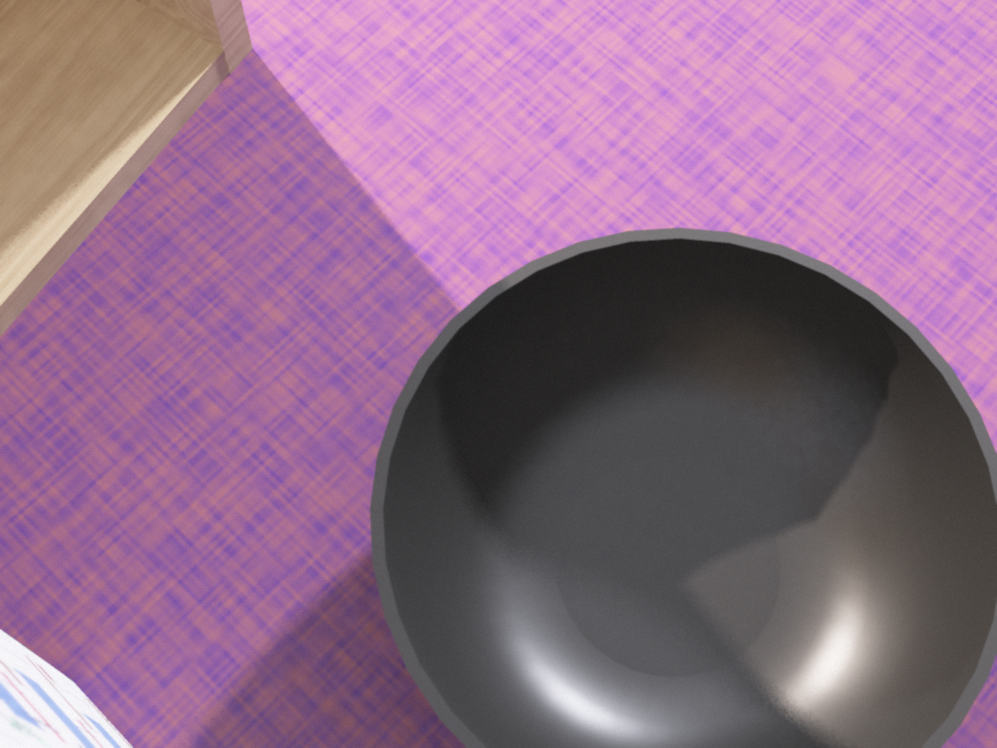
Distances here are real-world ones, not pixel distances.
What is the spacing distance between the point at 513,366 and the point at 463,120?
0.092 metres

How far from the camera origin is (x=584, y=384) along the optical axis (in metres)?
0.383

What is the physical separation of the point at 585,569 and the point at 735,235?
3.64 inches

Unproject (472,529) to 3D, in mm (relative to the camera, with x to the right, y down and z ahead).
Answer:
(-7, 39, 367)

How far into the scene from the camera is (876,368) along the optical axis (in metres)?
0.363

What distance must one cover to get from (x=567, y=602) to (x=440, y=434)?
5.4 cm

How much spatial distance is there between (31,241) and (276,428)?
8.5 centimetres

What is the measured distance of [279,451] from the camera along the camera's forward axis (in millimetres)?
388

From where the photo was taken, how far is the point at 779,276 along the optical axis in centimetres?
36.3

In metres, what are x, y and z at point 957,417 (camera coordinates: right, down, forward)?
(0.109, 0.010, 0.345)

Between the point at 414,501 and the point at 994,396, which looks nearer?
the point at 414,501

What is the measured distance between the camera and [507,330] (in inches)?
14.36

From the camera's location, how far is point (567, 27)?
44.0 cm

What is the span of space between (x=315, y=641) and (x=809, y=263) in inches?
6.10

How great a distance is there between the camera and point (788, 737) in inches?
13.69

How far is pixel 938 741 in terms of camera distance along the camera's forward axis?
31.3 cm

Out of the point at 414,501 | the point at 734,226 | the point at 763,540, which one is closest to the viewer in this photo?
the point at 414,501

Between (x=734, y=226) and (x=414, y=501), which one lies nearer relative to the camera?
(x=414, y=501)

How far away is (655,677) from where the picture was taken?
0.362 m

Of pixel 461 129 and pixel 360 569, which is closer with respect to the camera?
pixel 360 569

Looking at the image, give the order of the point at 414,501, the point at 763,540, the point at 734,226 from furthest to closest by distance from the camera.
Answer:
1. the point at 734,226
2. the point at 763,540
3. the point at 414,501

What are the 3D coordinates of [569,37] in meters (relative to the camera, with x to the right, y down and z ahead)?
(0.021, -0.101, 0.439)

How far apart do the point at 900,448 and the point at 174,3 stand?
0.235 metres
